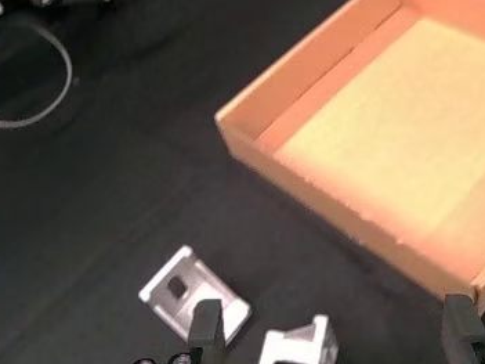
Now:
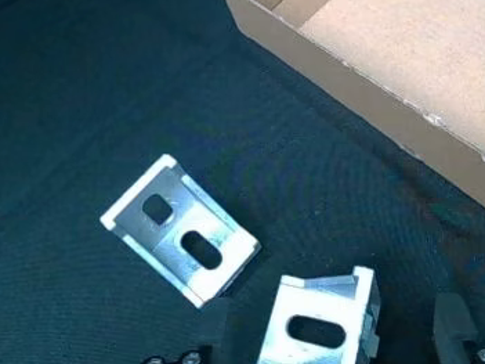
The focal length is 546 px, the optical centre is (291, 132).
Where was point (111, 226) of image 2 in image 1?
[146, 299]
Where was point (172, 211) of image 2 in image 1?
[186, 288]
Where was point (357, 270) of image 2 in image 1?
[315, 318]
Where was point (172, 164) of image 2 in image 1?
[188, 253]
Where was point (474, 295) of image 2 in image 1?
[402, 338]
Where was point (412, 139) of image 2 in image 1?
[356, 230]
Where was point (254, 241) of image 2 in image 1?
[248, 307]
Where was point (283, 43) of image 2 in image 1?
[264, 164]
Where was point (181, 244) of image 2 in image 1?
[193, 313]
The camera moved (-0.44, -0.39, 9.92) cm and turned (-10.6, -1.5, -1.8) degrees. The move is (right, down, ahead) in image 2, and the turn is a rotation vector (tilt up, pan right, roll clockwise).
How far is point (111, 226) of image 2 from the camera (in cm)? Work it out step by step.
Match in image 1: (146, 299)
Lens distortion: small
Corrected for the turn = (146, 299) rotated by (10.6, 1.5, 1.8) degrees = (163, 188)
Disparity in x = 163 - 111 = 52 px
Pixels from centre = 163 - 291 = -128 px
Depth = (focal length × move right - pixels from centre × move ahead) / disparity = (546 × (-0.44) - (-128) × 9.92) / 52 = (-240.24 - (-1269.76)) / 52 = 1029.52 / 52 = 19.8 cm
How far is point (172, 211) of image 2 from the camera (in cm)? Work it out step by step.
Match in image 1: (186, 288)
Lens distortion: small
Corrected for the turn = (186, 288) rotated by (10.6, 1.5, 1.8) degrees = (201, 180)
Disparity in y = 180 - 211 = -31 px
Pixels from centre = 180 - 132 = 48 px
Depth = (focal length × move down - pixels from centre × move ahead) / disparity = (546 × (-0.39) - 48 × 9.92) / (-31) = (-212.94 - 476.16) / (-31) = -689.1 / (-31) = 22.2 cm
